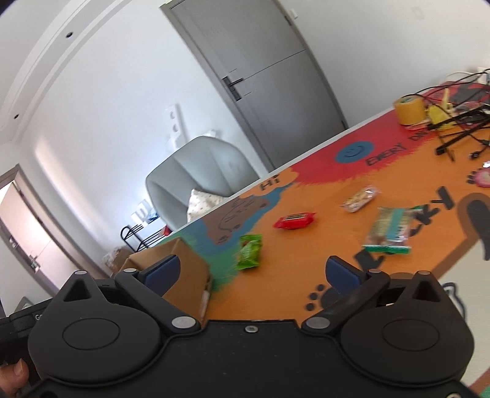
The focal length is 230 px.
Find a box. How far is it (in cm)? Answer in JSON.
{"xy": [187, 272], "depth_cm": 31.7}
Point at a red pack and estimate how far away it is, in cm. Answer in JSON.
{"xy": [294, 221], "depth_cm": 36.4}
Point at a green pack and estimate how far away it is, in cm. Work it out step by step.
Pixel: (250, 251)
Edge pixels: (247, 269), (252, 234)
Apparent size = sqrt((252 - 247)^2 + (269 - 234)^2) = 35 px
Actual size: about 5.6 cm
Distance = focal length * actual size / apparent size = 230 * 5.6 / 35 = 36.8 cm
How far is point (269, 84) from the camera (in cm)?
175.9
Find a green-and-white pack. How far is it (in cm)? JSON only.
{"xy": [388, 234], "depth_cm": 23.4}
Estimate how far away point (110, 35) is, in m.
1.381
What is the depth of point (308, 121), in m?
1.922
